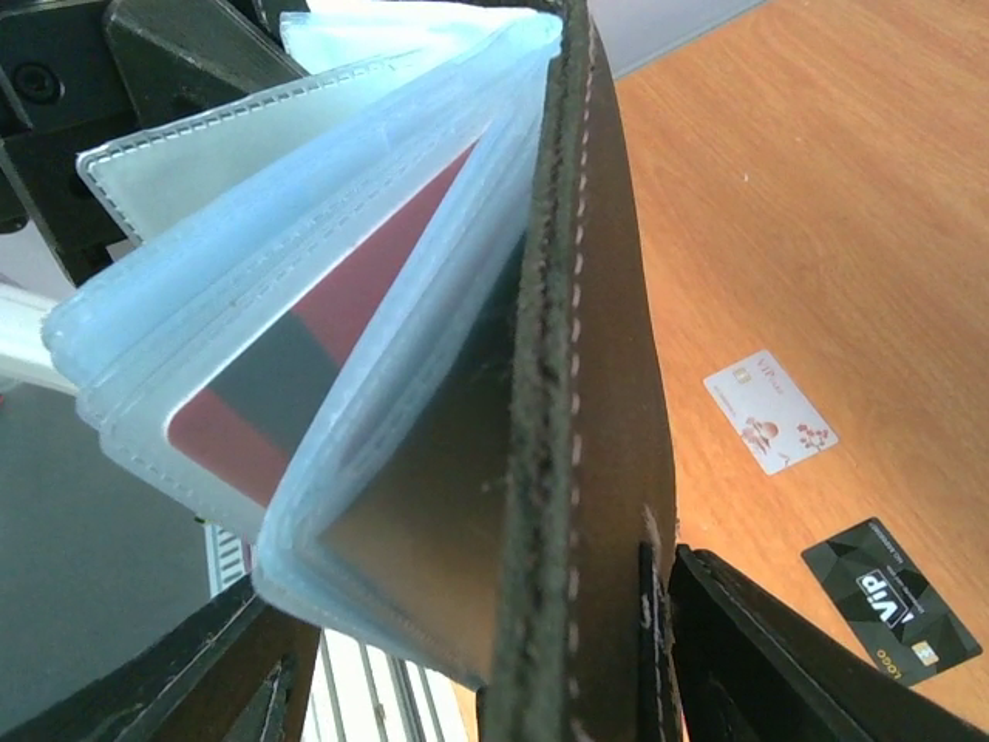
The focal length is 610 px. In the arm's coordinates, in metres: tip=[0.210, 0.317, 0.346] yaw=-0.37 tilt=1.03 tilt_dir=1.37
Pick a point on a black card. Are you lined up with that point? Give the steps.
Black card: at (904, 625)
Where the gripper would land if lowered straight down: (645, 702)
Offset right in the picture ~ 0.153 m
Offset up in the picture ~ 0.038 m
Picture right, in the arm's axes = (cos(yaw), sin(yaw)) = (cos(-0.37), sin(-0.37)) = (0.932, -0.362)
Picture up, in the arm's axes = (-sin(yaw), cos(yaw)) = (0.362, 0.932)
Move = offset right * picture right + offset up * picture up = 0.153 * (0.932, -0.362) + 0.038 * (0.362, 0.932) = (0.156, -0.020) m
Target = tip + move = (0.210, 0.317) + (0.156, -0.020) = (0.366, 0.297) m
Length of the move = sqrt(0.156**2 + (-0.020)**2) = 0.157 m
Lined up (within 0.02 m)? 0.157 >= 0.02, so no
